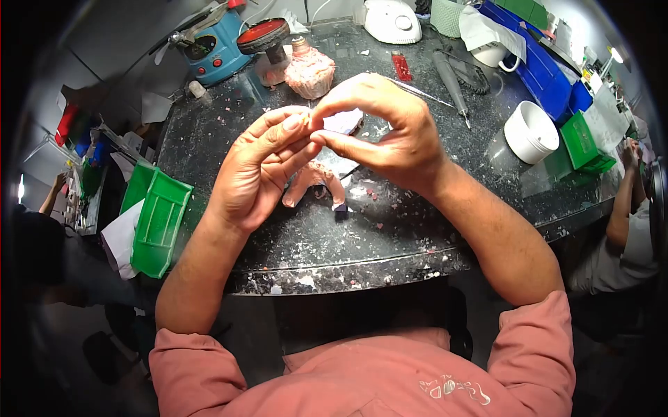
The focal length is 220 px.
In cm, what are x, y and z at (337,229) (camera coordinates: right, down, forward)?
(-0.3, 2.2, 26.1)

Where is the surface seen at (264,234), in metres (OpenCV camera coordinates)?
(-0.100, 0.031, 0.269)

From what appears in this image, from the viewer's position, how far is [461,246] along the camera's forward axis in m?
0.238

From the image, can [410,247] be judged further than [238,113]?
No

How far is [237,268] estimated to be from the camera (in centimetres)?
26.5

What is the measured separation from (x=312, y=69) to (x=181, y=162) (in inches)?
11.70

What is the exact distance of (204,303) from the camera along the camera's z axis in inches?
8.20

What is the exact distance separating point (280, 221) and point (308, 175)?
0.235ft

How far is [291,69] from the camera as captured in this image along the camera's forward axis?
0.262m

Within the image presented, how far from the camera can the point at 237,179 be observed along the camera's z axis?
17.7 centimetres

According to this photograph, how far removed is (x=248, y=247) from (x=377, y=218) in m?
0.174

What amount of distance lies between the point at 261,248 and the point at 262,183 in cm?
9.5

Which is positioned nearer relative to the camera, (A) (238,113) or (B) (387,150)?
(B) (387,150)

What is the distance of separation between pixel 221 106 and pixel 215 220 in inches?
11.55

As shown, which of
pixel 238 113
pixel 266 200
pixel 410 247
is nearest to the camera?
pixel 266 200

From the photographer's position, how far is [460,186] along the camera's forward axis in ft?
0.594

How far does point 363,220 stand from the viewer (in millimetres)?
260

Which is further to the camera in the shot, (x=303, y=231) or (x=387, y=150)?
(x=303, y=231)

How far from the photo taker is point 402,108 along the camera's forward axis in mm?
141

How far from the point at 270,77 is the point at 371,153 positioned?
0.941ft

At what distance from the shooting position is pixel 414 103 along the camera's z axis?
14.5 centimetres

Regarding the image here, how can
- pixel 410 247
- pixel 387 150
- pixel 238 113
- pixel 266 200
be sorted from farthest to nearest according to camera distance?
pixel 238 113 → pixel 410 247 → pixel 266 200 → pixel 387 150

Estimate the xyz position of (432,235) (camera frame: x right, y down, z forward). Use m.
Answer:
(0.115, 0.030, 0.246)
